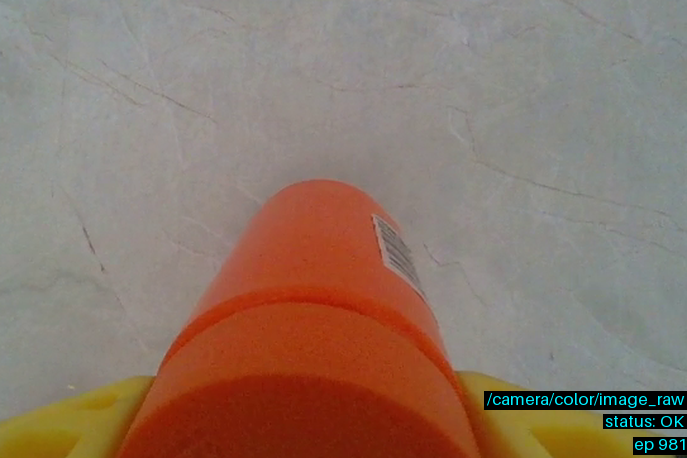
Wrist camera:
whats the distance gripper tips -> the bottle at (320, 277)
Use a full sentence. From the end effector fingertips to the bottle at (320, 277) it is 2.8 cm.
